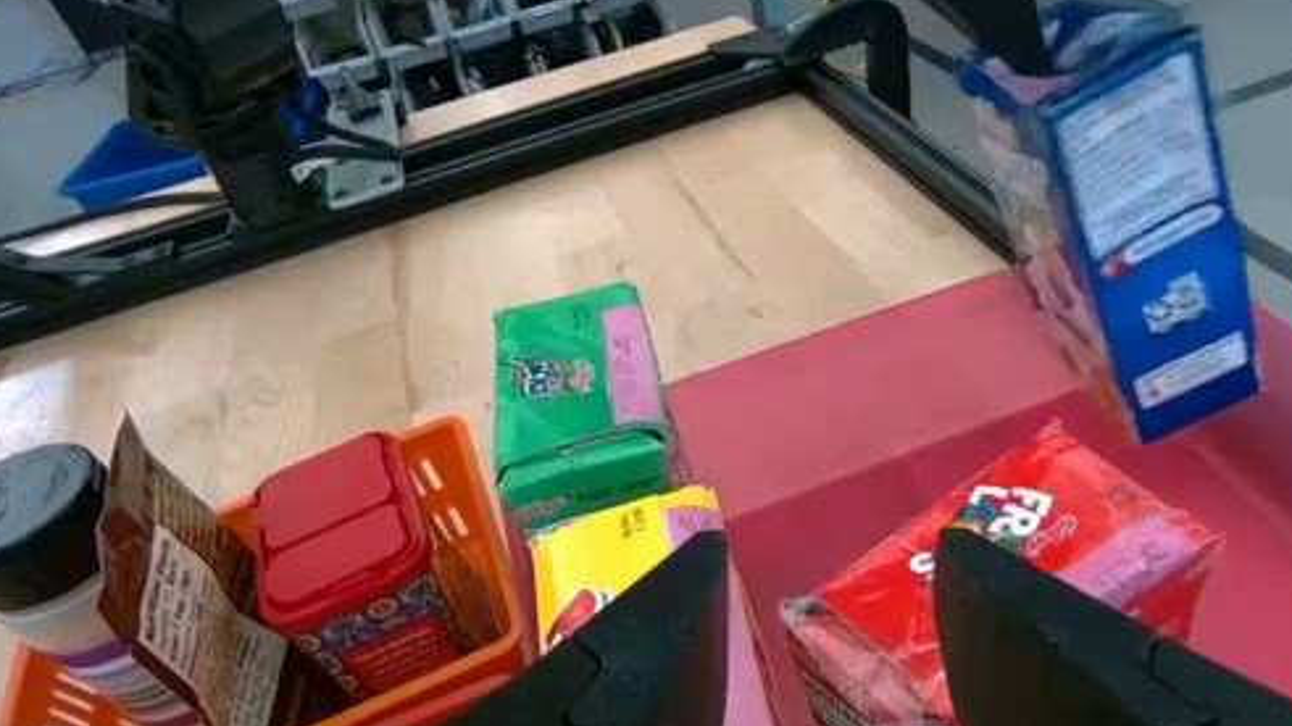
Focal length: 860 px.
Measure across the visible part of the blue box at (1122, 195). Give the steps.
Real size ≈ 13.0 cm
Opposite edges: (1063, 3), (1193, 423)
Apparent size = √((1193 - 1063)² + (423 - 3)²) = 440 px
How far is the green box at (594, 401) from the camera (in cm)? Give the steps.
Real size ≈ 4.1 cm
Opposite edges: (496, 426), (659, 385)
Apparent size = √((659 - 496)² + (426 - 385)²) = 168 px
Depth = focal length · real size / apparent size = 860 · 4.1 / 168 = 21.0 cm
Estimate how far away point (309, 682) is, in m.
0.26
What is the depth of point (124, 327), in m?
0.52
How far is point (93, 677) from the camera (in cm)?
25.1
